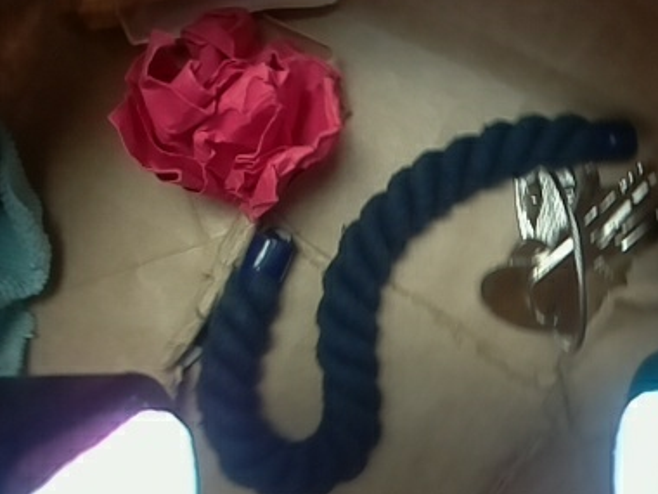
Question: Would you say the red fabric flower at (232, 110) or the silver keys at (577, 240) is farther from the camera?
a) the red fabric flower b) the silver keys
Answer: b)

